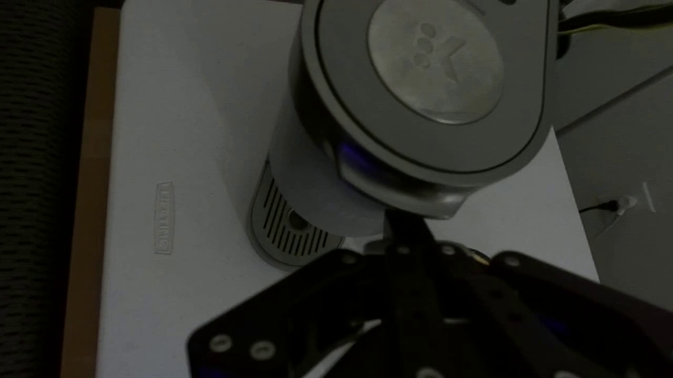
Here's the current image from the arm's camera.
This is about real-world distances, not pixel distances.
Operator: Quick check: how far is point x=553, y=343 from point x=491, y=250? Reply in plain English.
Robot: ~45.3 cm
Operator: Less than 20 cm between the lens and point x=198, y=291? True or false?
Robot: false
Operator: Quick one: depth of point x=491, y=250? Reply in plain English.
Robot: Its depth is about 50.0 cm.
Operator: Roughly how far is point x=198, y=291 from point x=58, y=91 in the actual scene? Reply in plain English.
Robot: About 29.7 cm apart.
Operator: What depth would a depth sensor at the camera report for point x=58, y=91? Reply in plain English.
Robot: It's roughly 45.4 cm from the lens.
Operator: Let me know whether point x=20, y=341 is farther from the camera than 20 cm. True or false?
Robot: true
